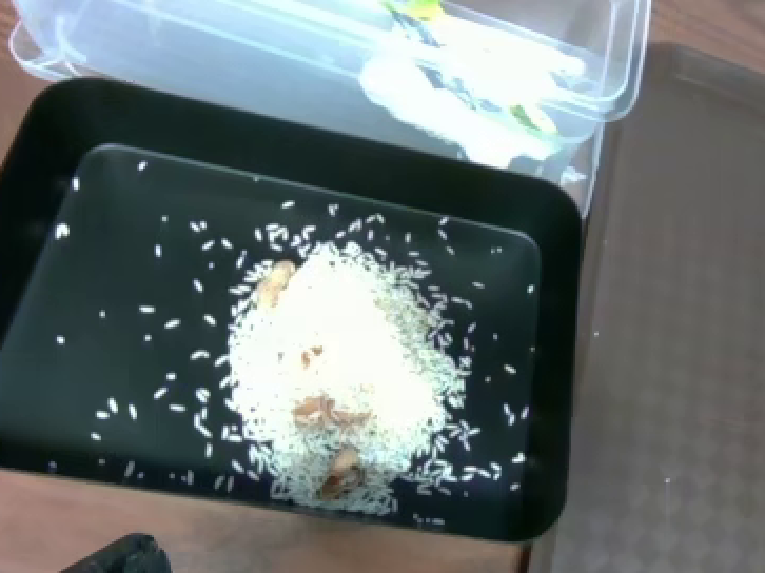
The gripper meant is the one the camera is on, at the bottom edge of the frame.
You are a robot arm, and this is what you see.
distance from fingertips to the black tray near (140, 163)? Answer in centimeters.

33.8 cm from the fingertips.

